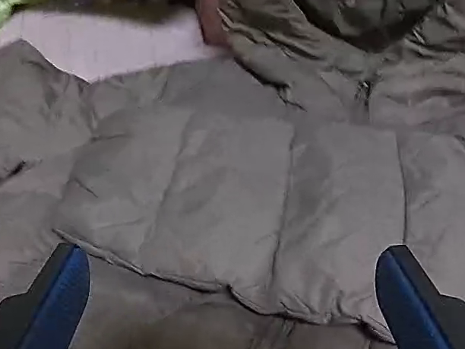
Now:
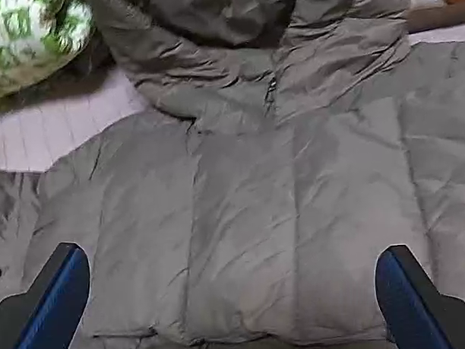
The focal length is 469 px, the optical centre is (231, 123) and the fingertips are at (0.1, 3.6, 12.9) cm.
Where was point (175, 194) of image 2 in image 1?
[271, 153]
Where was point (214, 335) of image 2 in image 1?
[296, 309]
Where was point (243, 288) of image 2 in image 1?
[345, 268]
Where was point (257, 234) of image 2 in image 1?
[365, 219]
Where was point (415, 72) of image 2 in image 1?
out of view
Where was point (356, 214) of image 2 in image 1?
[463, 230]
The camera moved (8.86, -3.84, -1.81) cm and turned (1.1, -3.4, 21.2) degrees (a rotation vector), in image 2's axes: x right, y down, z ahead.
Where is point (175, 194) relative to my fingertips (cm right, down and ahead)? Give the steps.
In image 1: (271, 153)
Lens distortion: small
With the camera's turn undone = (271, 153) rotated by (-1.1, 3.4, -21.2) degrees = (309, 140)
Shift in x = 309 - 175 = 134 px
Pixels from centre = 309 - 231 = 78 px
Depth = (focal length · move right - pixels from centre · move ahead) / shift = (469 · 8.86 - 78 · (-1.81)) / 134 = (4155.34 - (-141.18)) / 134 = 4296.52 / 134 = 32.1 cm
Right of the camera = (x - centre x) · depth / focal length = (175 - 231) · 32.1 / 469 = -3.8 cm
Down from the camera = (y - centre y) · depth / focal length = (194 - 123) · 32.1 / 469 = 4.9 cm
From the fingertips = (right, down, depth) - fingertips = (-3.8, 4.9, 32.1) - (0.1, 3.6, 12.9) = (-3.9, 1.3, 19.2) cm
If I closed now, would that point be between the fingertips? no
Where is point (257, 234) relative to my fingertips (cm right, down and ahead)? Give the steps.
In image 1: (365, 219)
Lens distortion: small
With the camera's turn undone = (365, 219) rotated by (-1.1, 3.4, -21.2) degrees = (424, 169)
Shift in x = 424 - 257 = 167 px
Pixels from centre = 424 - 231 = 193 px
Depth = (focal length · move right - pixels from centre · move ahead) / shift = (469 · 8.86 - 193 · (-1.81)) / 167 = (4155.34 - (-349.33)) / 167 = 4504.67 / 167 = 27.0 cm
Right of the camera = (x - centre x) · depth / focal length = (257 - 231) · 27.0 / 469 = 1.5 cm
Down from the camera = (y - centre y) · depth / focal length = (234 - 123) · 27.0 / 469 = 6.4 cm
From the fingertips = (right, down, depth) - fingertips = (1.5, 6.4, 27.0) - (0.1, 3.6, 12.9) = (1.4, 2.8, 14.1) cm
If I closed now, would that point be between the fingertips? no
